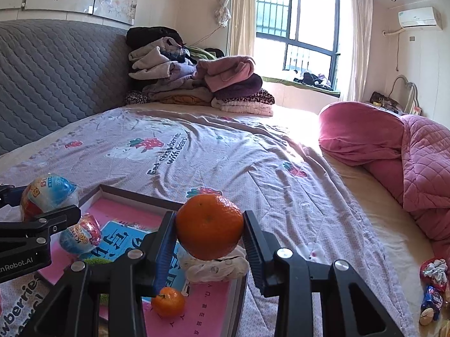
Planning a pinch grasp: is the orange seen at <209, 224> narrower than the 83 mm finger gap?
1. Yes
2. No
1
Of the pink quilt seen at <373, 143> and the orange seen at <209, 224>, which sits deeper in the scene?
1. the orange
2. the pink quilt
2
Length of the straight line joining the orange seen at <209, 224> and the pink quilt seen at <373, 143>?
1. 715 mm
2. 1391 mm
1
